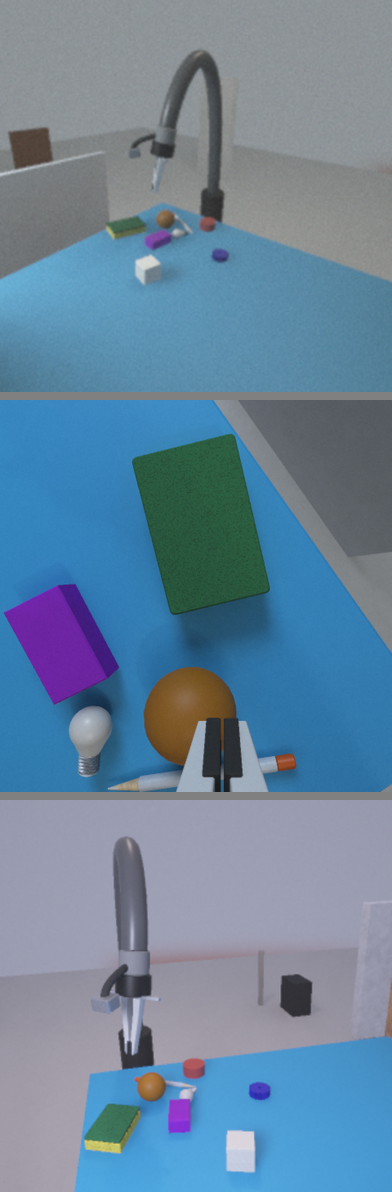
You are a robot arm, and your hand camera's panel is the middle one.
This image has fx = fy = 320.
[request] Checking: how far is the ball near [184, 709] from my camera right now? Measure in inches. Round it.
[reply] 7in
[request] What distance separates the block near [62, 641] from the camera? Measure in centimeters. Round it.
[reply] 20cm
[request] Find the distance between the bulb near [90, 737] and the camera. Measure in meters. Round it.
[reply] 0.20m
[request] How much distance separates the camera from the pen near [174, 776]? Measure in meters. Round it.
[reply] 0.22m
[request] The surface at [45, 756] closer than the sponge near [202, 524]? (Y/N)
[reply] N
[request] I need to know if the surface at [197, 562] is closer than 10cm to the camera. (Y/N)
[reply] N
